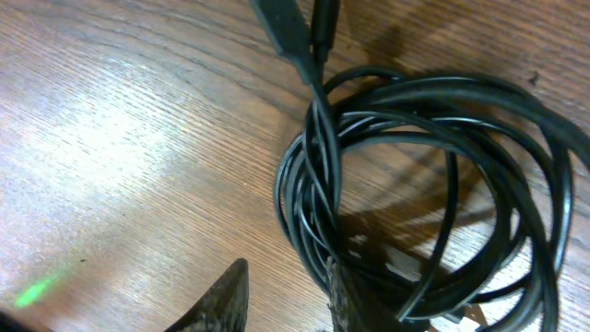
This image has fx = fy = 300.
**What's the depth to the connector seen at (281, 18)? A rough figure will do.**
9 centimeters

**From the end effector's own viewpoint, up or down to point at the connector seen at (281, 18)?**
up

